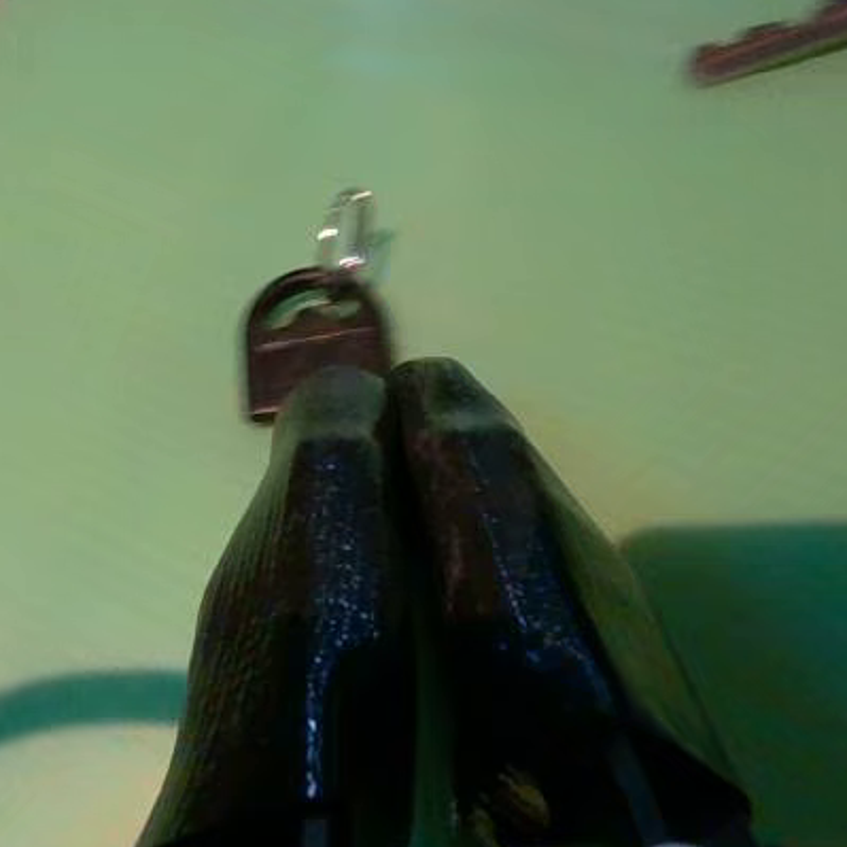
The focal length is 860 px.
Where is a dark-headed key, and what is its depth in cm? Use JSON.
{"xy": [313, 338], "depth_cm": 12.6}
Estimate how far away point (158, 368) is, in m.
0.128
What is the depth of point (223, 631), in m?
0.065
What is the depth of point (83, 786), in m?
0.097
